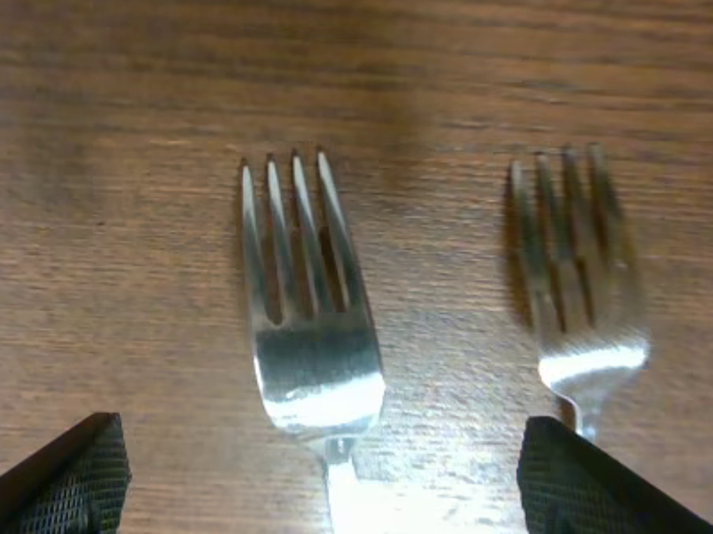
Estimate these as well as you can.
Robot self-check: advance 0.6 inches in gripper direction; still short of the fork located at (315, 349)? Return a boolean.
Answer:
True
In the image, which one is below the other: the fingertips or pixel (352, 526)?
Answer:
Pixel (352, 526)
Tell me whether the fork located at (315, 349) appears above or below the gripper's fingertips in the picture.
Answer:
Above
